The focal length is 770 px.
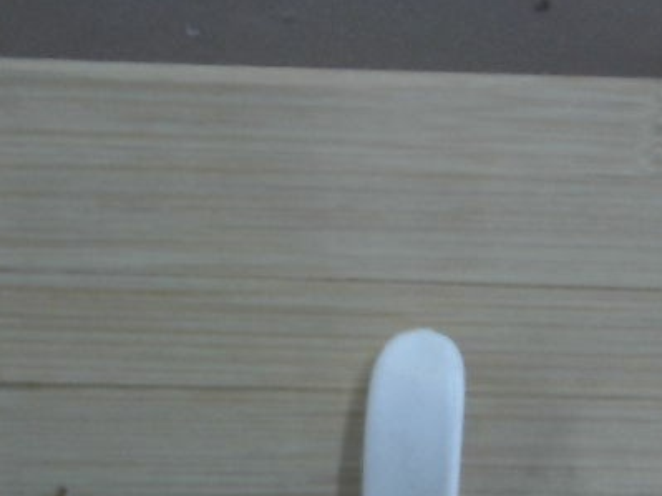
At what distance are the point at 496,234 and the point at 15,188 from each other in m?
0.093

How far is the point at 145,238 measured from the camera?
0.148 metres

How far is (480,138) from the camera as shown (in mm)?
148

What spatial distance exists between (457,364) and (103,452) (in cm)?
7.1

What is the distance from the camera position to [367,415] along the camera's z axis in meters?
0.150

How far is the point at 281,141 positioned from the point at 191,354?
45mm

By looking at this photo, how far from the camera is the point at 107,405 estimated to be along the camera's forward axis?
0.498 feet

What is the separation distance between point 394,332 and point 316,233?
0.025m

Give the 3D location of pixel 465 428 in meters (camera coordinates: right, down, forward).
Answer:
(0.027, 0.036, 0.156)

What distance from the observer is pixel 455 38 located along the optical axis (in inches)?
6.47

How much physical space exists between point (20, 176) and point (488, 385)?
10.0 cm

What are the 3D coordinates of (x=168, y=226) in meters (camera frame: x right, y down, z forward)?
(-0.031, -0.004, 0.148)

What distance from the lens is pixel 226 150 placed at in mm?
146

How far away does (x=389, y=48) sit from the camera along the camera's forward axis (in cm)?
16.4

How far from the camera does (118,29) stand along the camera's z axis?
6.36 inches

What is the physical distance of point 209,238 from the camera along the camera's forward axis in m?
0.148

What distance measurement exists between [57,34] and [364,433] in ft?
0.346

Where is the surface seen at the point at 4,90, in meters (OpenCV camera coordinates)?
(-0.062, -0.030, 0.144)
